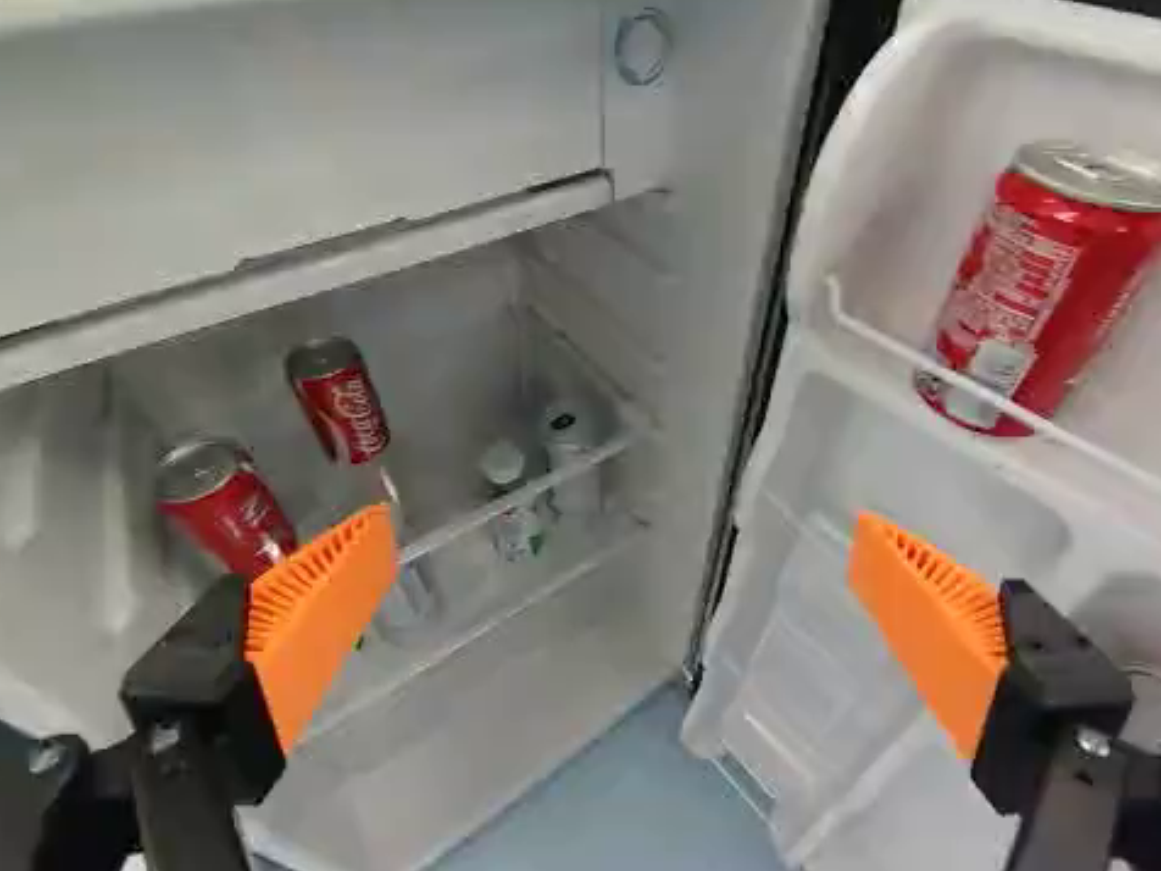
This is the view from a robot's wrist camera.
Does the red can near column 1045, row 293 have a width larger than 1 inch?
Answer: Yes
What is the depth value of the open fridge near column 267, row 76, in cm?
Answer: 22.9 centimetres
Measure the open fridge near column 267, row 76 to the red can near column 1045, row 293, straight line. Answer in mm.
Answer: 304 millimetres
